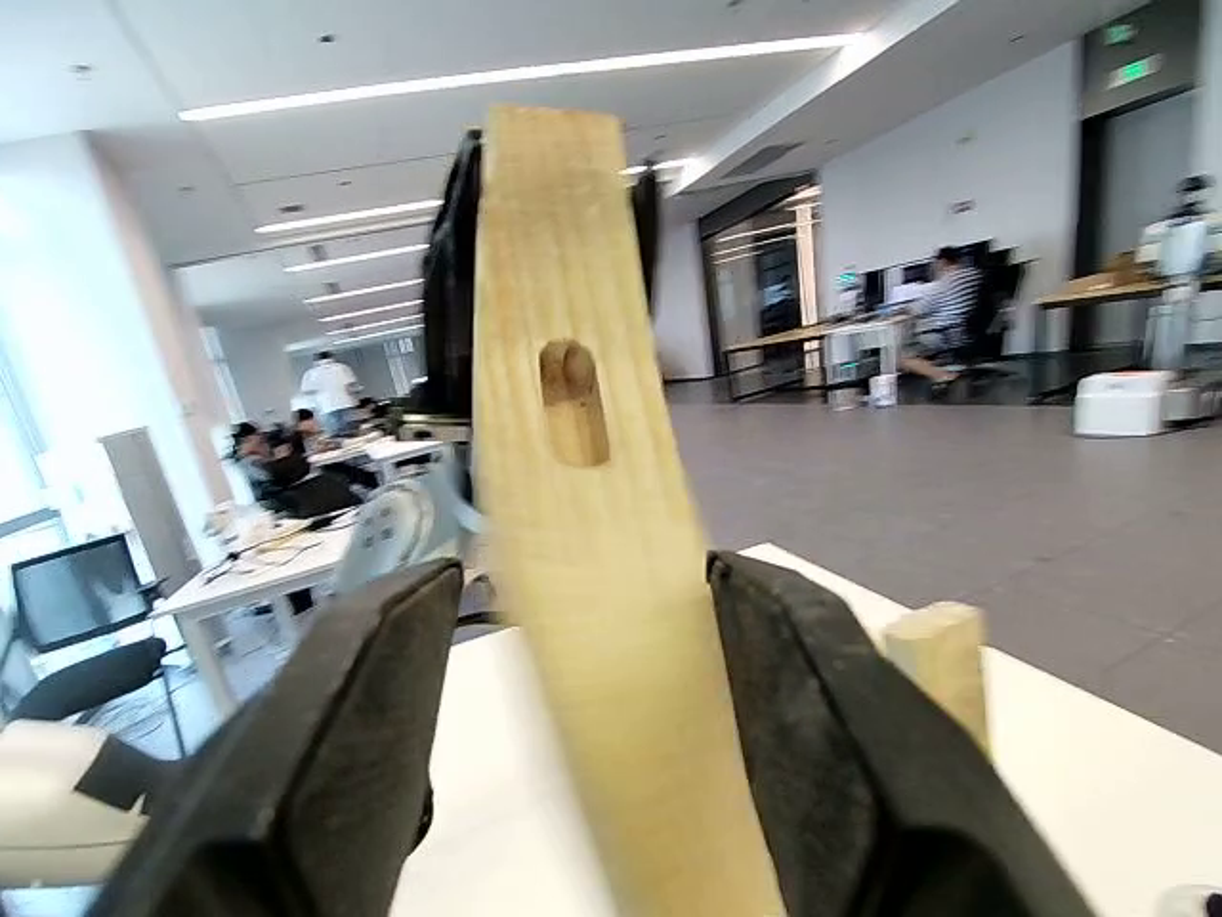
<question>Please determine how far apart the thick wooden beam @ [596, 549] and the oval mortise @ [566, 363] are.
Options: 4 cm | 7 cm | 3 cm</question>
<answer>4 cm</answer>
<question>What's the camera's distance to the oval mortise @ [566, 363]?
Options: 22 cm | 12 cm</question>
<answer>12 cm</answer>
